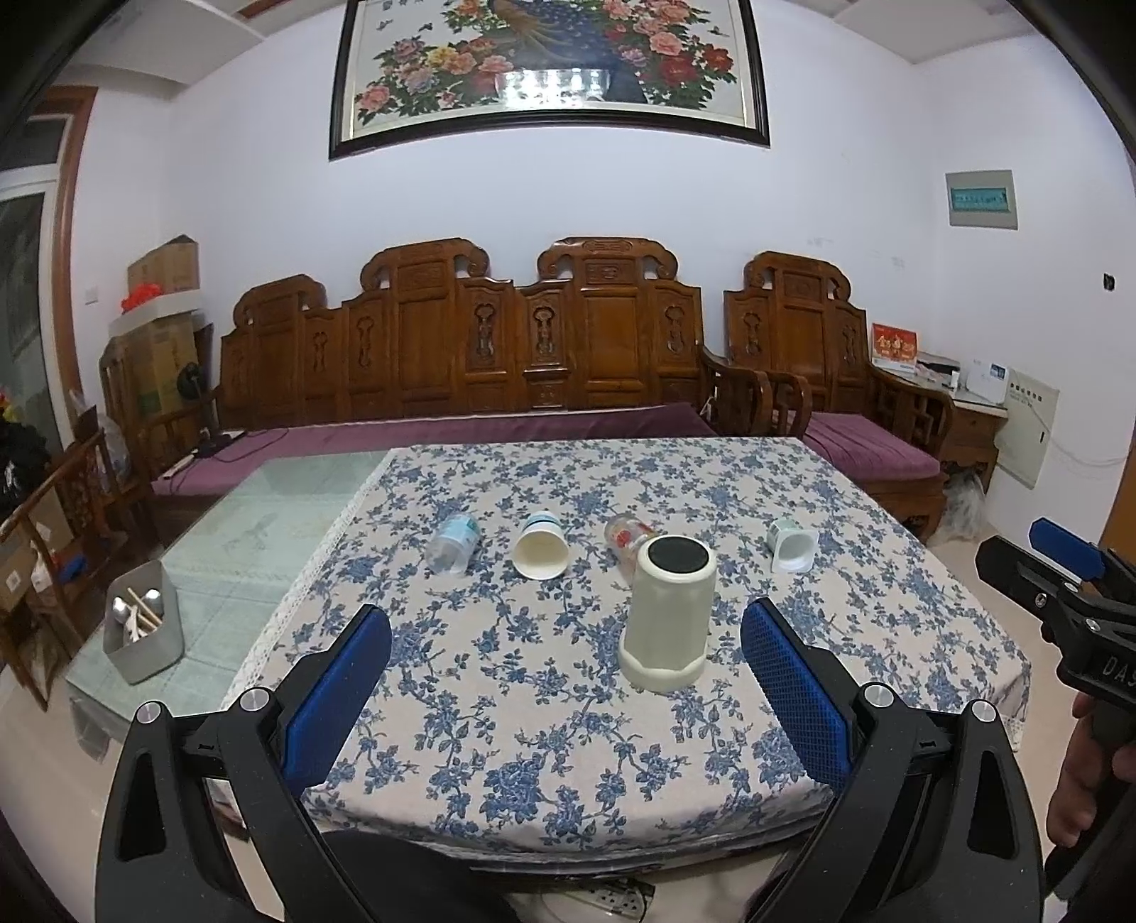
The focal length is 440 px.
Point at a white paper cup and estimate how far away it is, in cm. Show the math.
Location: (542, 545)
Edges: (510, 552), (567, 541)
Span in the image = sqrt((567 - 510)**2 + (552 - 541)**2) = 58 px
True span ~ 7.2 cm
Depth = focal length * true span / span in the image = 440 * 7.2 / 58 = 54.6 cm
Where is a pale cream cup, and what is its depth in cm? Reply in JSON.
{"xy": [669, 616], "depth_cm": 34.6}
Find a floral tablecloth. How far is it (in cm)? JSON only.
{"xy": [569, 711], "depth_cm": 36.6}
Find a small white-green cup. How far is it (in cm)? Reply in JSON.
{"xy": [790, 545], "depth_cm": 52.5}
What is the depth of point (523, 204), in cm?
140.7
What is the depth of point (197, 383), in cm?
131.8
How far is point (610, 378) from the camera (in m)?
1.584
